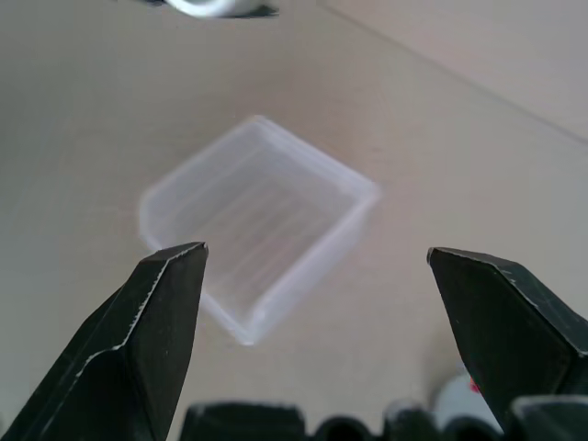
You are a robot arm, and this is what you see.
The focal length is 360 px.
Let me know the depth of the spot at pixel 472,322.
about 8.3 centimeters
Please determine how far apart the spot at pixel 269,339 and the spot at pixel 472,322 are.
about 14.4 centimeters
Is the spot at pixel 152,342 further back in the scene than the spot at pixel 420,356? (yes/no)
no
